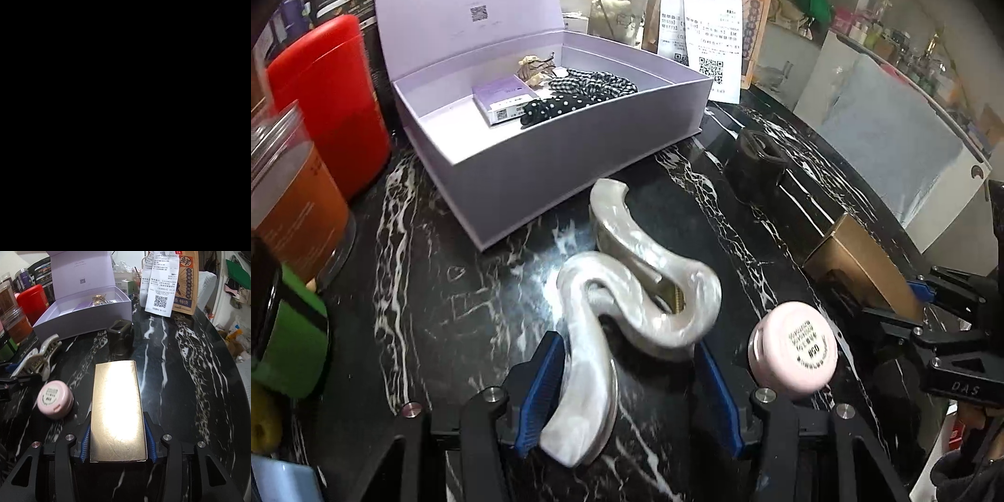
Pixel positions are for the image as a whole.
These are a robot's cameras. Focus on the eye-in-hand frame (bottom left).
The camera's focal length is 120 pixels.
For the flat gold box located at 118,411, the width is 4 cm.
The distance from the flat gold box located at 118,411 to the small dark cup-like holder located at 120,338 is 11 cm.
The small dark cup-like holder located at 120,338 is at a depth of 16 cm.
